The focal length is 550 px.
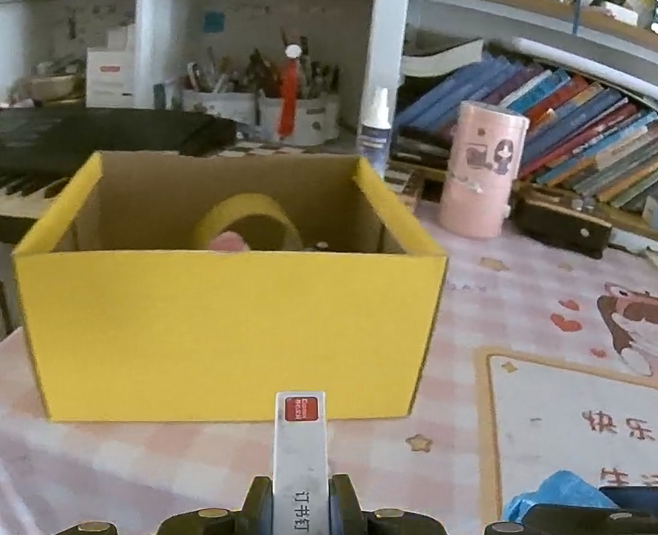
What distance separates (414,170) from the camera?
0.773m

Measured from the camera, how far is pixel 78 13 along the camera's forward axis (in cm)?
109.5

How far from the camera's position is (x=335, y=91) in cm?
99.0

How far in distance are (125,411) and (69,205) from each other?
15.1cm

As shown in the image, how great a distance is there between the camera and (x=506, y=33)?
0.878 metres

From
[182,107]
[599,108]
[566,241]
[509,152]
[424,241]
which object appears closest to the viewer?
[424,241]

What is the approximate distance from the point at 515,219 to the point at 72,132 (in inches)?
27.05

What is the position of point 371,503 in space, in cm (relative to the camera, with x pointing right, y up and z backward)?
(2.5, -13.3, -28.9)

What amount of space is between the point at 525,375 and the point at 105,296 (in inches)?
12.88

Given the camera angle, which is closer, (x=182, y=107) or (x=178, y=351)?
(x=178, y=351)

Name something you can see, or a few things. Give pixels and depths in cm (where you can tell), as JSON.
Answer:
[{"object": "small white staple box", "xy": [299, 475], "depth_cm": 12.1}, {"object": "yellow box", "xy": [232, 331], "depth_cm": 30.4}, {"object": "yellow tape roll", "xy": [248, 221]}]

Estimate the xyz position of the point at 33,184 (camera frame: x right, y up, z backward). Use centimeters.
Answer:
(-41.0, 13.1, -68.2)

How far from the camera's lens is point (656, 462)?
0.341m

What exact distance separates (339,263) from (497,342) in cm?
23.2

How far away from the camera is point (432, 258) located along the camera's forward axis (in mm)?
306

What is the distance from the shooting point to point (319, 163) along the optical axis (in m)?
0.488

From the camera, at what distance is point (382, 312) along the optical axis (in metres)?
0.316

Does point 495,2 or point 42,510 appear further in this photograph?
point 495,2
